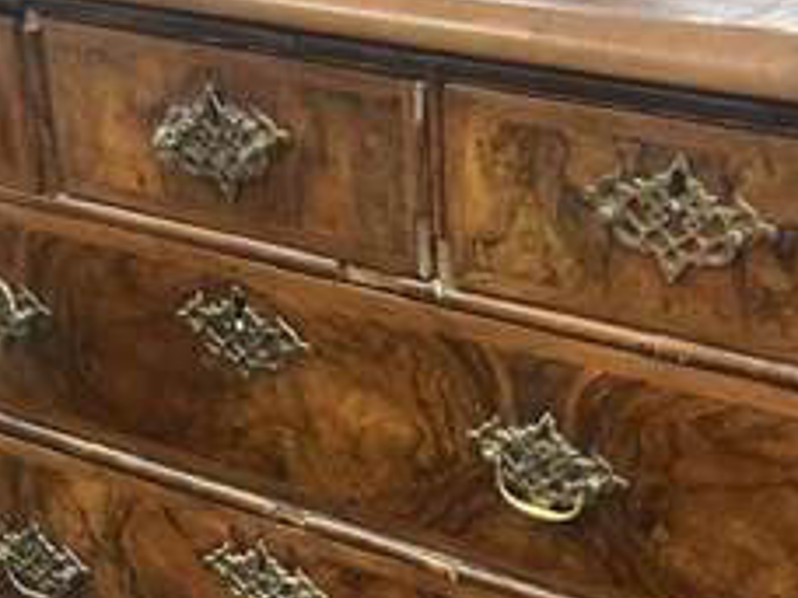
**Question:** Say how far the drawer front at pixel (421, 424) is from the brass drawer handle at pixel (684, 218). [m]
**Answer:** Approx. 0.23 metres

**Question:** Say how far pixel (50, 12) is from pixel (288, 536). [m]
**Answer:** Approx. 0.34 metres

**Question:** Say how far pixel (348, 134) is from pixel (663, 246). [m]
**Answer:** Approx. 0.20 metres

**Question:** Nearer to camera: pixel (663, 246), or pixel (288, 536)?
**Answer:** Pixel (663, 246)

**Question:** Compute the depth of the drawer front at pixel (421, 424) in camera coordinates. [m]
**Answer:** Approx. 1.54 metres

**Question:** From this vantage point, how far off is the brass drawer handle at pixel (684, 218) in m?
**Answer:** Approx. 1.39 metres

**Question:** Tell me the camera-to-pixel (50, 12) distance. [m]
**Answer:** Approx. 1.56 metres

